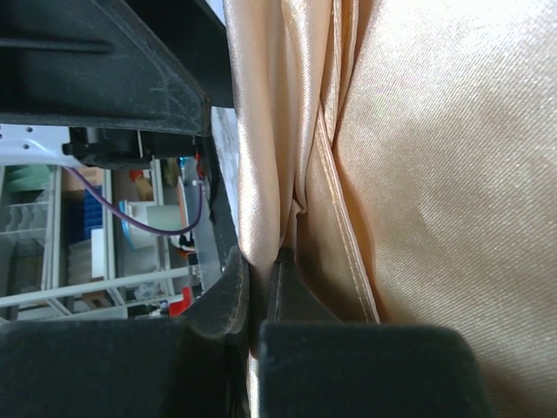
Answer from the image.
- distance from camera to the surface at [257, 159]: 11.4 centimeters
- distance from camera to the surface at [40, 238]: 222.2 centimeters
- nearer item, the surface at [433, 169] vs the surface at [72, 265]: the surface at [433, 169]
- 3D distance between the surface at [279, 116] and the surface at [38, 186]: 281.6 centimeters
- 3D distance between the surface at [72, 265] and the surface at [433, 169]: 252.7 centimeters
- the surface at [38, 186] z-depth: 236.4 centimeters
